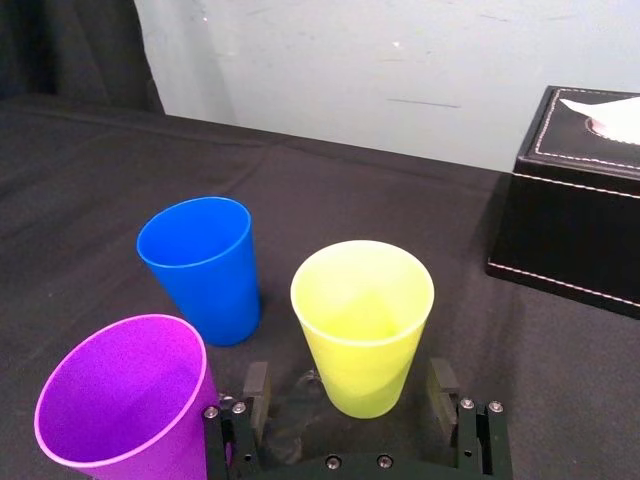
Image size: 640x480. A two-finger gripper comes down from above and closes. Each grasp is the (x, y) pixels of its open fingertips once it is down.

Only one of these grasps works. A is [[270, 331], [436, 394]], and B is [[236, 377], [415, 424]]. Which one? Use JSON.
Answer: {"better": "A", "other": "slips"}

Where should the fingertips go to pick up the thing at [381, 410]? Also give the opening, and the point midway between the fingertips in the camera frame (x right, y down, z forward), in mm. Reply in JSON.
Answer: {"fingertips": [[277, 328], [450, 325]], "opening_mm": 85, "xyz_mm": [19, 40, 196]}

